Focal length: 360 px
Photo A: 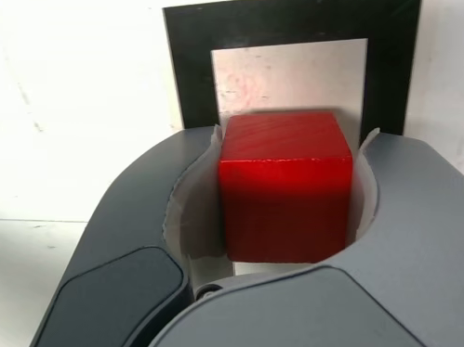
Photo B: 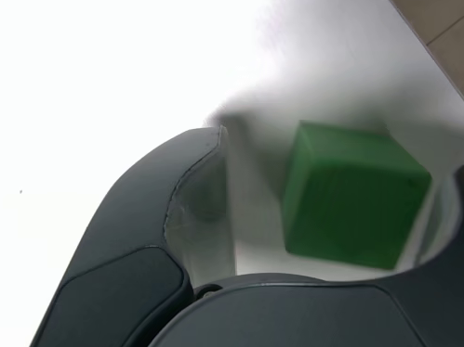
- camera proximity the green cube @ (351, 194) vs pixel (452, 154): The green cube @ (351, 194).
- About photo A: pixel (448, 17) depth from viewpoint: 13.2 centimeters.
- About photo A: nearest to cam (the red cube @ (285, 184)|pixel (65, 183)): The red cube @ (285, 184).
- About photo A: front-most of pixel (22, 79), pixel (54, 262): Pixel (22, 79).
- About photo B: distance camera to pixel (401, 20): 13.3 centimeters.
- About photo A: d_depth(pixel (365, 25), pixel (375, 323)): 8.2 centimeters.
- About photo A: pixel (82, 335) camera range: 6.1 centimeters.
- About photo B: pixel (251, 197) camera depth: 16.8 centimeters.
